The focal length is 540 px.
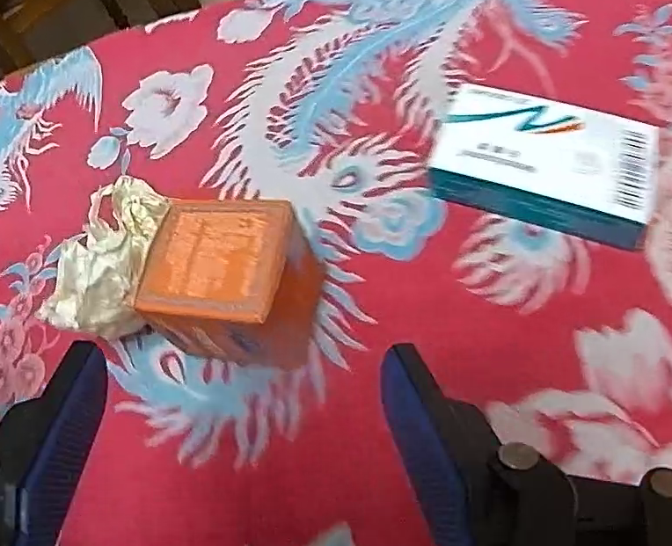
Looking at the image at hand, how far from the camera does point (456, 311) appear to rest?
0.195 metres

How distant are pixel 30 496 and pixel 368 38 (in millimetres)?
274

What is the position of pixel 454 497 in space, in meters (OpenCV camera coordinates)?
(0.020, 0.036, 0.080)

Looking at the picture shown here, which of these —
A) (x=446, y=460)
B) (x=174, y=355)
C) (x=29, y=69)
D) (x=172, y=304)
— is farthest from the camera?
(x=29, y=69)

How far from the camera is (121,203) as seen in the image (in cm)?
20.2

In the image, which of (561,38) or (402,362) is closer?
(402,362)

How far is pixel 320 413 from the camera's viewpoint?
0.186 meters

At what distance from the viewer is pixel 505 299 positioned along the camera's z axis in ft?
0.629

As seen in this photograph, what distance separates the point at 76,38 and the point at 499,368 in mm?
1702

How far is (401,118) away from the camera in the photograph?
0.801 ft

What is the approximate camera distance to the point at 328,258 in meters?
0.216

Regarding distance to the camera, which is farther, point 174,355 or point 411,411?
point 174,355

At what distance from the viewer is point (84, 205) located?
0.263 meters

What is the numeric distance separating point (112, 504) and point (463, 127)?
201 millimetres

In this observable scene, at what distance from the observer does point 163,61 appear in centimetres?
31.1

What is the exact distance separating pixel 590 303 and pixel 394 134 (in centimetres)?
11.5

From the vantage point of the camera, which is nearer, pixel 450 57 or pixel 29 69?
pixel 450 57

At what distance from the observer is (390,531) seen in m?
0.162

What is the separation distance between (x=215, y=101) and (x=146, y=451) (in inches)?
7.34

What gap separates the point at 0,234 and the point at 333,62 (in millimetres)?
215

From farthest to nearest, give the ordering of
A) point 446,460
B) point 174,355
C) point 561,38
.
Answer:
point 561,38 > point 174,355 > point 446,460

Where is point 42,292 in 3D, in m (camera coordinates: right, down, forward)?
(-0.144, 0.012, 0.240)

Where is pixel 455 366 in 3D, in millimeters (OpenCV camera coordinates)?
(42, 33, 184)
